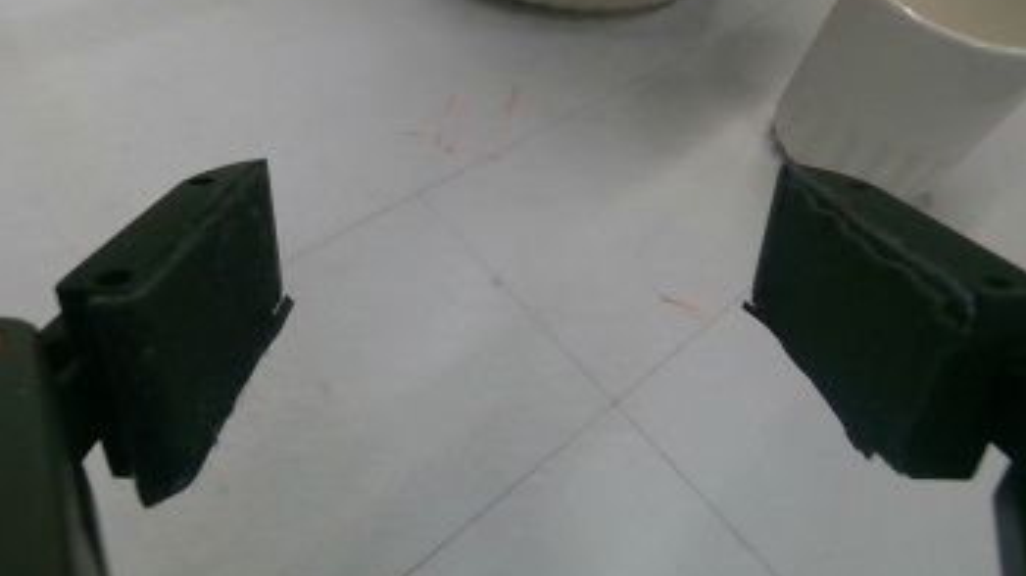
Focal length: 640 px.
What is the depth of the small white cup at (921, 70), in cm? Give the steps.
Actual size ≈ 5.9 cm
Edge pixels: (831, 17), (1003, 118)
Apparent size = sqrt((1003 - 831)^2 + (118 - 17)^2) = 199 px
Depth = focal length * actual size / apparent size = 640 * 5.9 / 199 = 19.0 cm
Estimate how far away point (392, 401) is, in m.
0.171
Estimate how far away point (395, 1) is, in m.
0.278
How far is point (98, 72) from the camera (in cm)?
23.4
